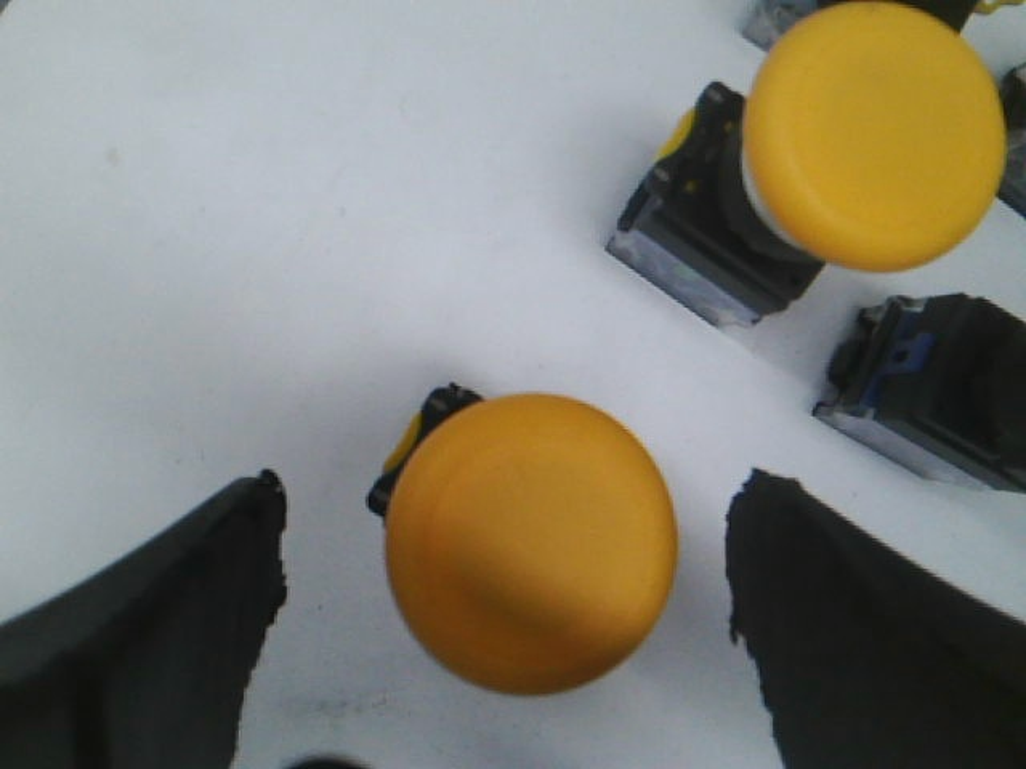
how wide would u say the yellow button near (533,529) is
(A) 4 millimetres
(B) 38 millimetres
(C) 18 millimetres
(D) 9 millimetres
(B) 38 millimetres
What's the range from the camera to the yellow button near (533,529)?
(A) 102 millimetres
(B) 160 millimetres
(A) 102 millimetres
